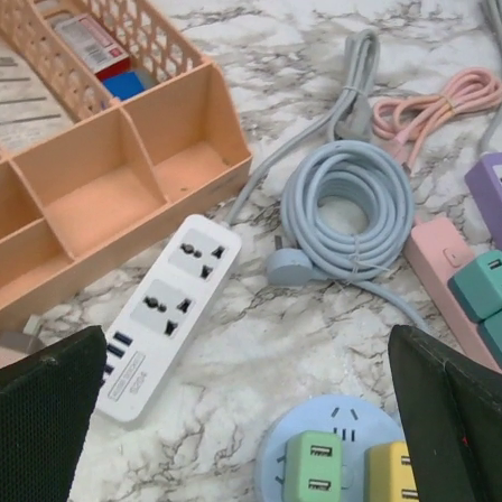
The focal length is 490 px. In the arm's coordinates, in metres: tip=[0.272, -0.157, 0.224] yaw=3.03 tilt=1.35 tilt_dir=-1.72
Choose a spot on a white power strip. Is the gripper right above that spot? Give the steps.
White power strip: pixel (149, 335)
Where the gripper would land: (200, 438)
Gap right in the picture ≈ -0.040 m
Gap up in the picture ≈ 0.061 m
Picture right, in the arm's axes = (cos(yaw), sin(yaw)) = (cos(3.03), sin(3.03)) = (-0.994, 0.111)
Picture up, in the arm's axes = (-sin(yaw), cos(yaw)) = (-0.111, -0.994)
Move = gap right × picture right + gap up × picture up = -0.040 × (-0.994, 0.111) + 0.061 × (-0.111, -0.994) = (0.033, -0.065) m
New position = tip + move = (0.272, -0.157) + (0.033, -0.065) = (0.305, -0.222) m
Distance to move = √(0.033² + (-0.065)²) = 0.073 m
Lined up (within 0.02 m)? 0.073 ≥ 0.02, so no
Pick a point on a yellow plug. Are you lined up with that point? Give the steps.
Yellow plug: pixel (390, 487)
Where the gripper would land: (200, 438)
Gap right in the picture ≈ 0.105 m
Gap up in the picture ≈ -0.036 m
Picture right, in the arm's axes = (cos(yaw), sin(yaw)) = (cos(3.03), sin(3.03)) = (-0.994, 0.111)
Picture up, in the arm's axes = (-sin(yaw), cos(yaw)) = (-0.111, -0.994)
Move = gap right × picture right + gap up × picture up = 0.105 × (-0.994, 0.111) + (-0.036) × (-0.111, -0.994) = (-0.100, 0.047) m
New position = tip + move = (0.272, -0.157) + (-0.100, 0.047) = (0.172, -0.110) m
Distance to move = √((-0.100)² + 0.047²) = 0.110 m
Lined up (within 0.02 m)? 0.110 ≥ 0.02, so no
